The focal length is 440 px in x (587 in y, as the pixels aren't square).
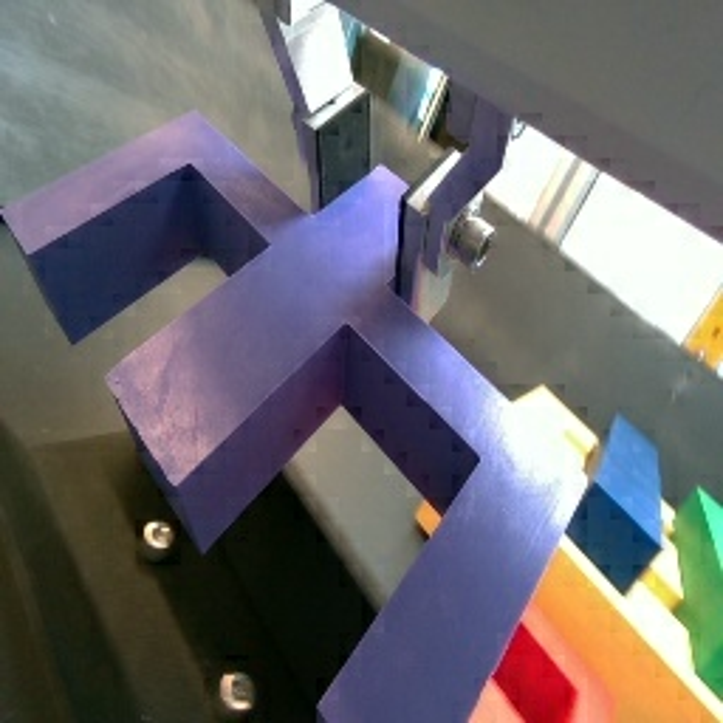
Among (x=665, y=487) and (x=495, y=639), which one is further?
(x=665, y=487)

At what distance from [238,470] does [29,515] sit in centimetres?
9.0

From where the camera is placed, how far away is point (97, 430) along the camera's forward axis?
0.191 m

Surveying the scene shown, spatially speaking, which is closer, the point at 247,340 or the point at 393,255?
the point at 247,340

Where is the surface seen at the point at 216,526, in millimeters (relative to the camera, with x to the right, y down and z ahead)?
(-34, 31, 109)

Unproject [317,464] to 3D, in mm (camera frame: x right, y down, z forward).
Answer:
(-21, 46, 258)

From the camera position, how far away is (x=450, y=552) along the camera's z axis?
0.089m

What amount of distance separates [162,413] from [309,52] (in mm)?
83

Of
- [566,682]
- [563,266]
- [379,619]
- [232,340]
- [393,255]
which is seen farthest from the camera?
[563,266]

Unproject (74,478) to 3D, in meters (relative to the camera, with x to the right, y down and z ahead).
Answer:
(-0.103, 0.033, 0.161)

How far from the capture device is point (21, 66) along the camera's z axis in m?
0.262

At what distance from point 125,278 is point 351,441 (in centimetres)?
17.7

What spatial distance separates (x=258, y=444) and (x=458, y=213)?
65mm

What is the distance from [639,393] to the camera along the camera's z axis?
0.465 metres

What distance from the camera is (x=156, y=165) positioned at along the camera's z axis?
0.471ft

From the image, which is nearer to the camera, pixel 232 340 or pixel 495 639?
pixel 495 639

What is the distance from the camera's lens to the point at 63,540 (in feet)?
0.472

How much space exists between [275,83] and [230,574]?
0.401m

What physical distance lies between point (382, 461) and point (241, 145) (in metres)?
0.259

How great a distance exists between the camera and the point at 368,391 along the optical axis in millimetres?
122

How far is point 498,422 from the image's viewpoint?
106mm

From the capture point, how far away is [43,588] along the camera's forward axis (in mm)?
132

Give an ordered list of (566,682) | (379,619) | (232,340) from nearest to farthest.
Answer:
(379,619)
(232,340)
(566,682)
